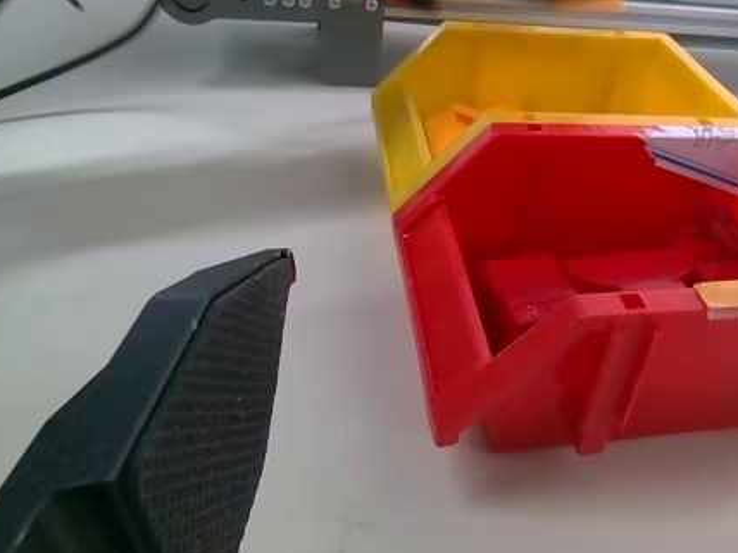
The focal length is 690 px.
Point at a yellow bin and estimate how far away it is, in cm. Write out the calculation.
Location: (478, 73)
Edge pixels: (378, 127), (687, 55)
Span in pixels = √((687 − 378)² + (127 − 55)²) = 317 px
Actual span ≈ 17.7 cm
Depth = focal length × actual span ÷ span in pixels = 690 × 17.7 ÷ 317 = 38.5 cm
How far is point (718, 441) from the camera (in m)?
0.251
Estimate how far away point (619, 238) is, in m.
0.314
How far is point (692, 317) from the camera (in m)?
0.198
